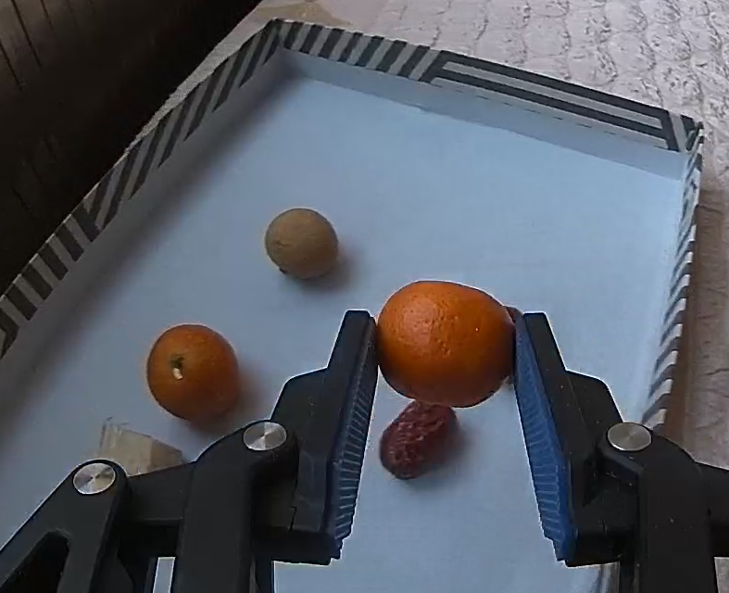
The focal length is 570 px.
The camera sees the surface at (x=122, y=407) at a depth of 203 millimeters.
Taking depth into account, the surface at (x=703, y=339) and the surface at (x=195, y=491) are 195 millimeters apart.
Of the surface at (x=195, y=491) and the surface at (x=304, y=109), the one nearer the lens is the surface at (x=195, y=491).
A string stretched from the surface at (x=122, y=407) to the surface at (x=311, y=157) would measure 143 millimeters.
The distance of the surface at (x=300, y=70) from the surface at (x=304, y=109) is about 30 millimeters.
